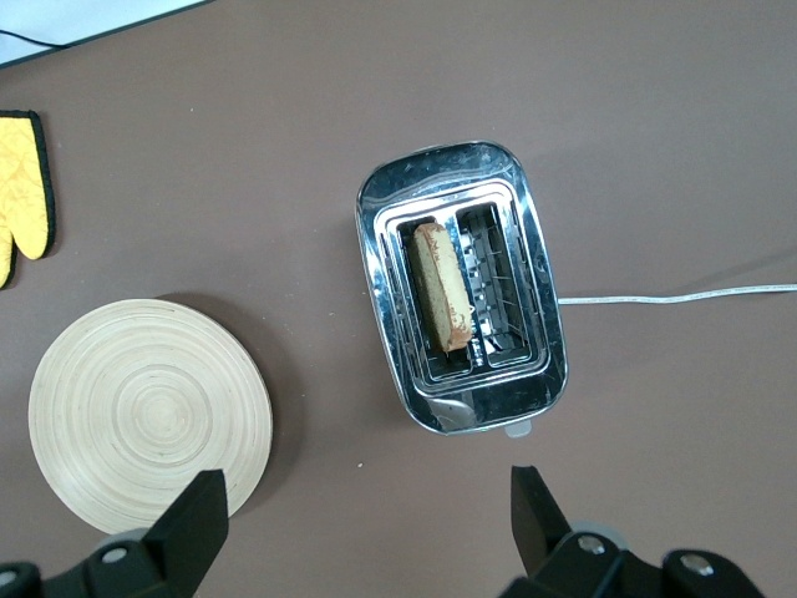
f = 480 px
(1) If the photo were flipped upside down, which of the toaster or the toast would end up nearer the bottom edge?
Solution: the toast
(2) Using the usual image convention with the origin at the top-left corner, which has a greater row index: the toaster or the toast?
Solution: the toaster
